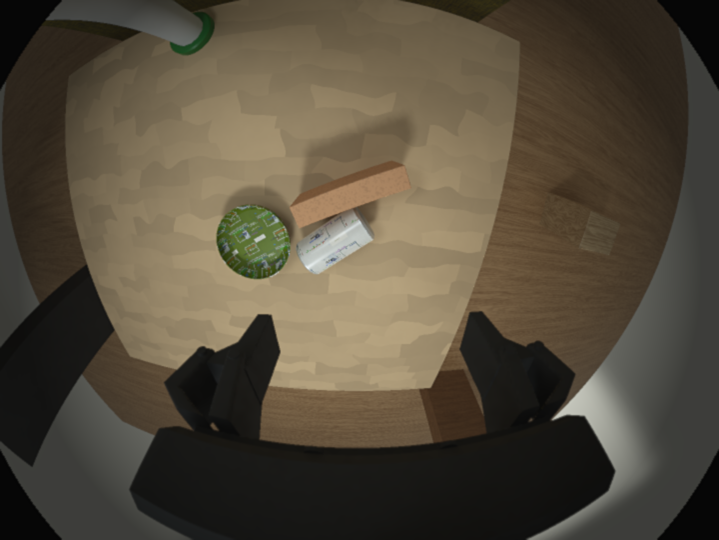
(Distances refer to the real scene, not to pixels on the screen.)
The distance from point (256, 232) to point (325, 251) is 147 mm.
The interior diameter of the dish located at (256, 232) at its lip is 140 mm.
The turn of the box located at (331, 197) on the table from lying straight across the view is 19 degrees.
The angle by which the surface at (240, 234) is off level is 0 degrees.
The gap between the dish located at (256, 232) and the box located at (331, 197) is 40 mm.
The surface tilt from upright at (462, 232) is 90 degrees.
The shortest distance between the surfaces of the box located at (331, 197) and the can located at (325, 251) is 12 mm.
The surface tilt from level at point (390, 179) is 0 degrees.
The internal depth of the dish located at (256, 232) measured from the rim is 30 mm.
